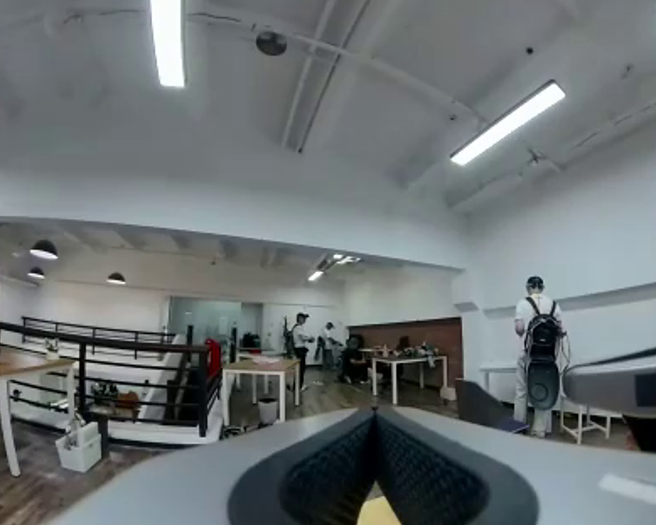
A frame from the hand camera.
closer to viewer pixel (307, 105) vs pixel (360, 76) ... pixel (360, 76)
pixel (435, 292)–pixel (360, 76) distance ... 12.9 ft
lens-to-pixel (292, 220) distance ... 10.0 ft
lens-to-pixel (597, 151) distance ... 6.4 ft
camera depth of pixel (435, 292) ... 15.4 ft
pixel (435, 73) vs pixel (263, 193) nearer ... pixel (435, 73)
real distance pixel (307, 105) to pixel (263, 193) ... 3.7 ft
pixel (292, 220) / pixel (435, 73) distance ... 7.2 ft
